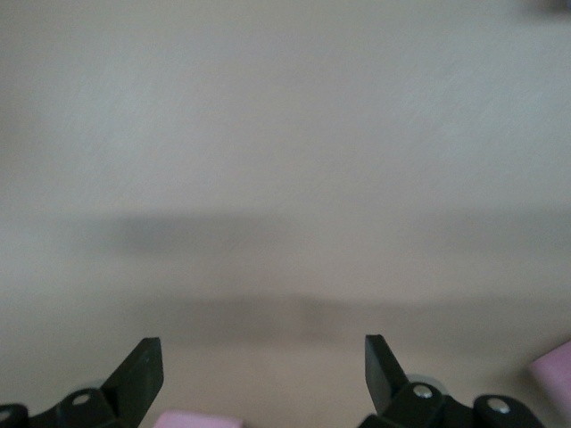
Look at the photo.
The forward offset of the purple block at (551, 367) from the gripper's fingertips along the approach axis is 6.6 centimeters.
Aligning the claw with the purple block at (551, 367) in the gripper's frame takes 19.5 centimeters to the right and 5.4 centimeters down.
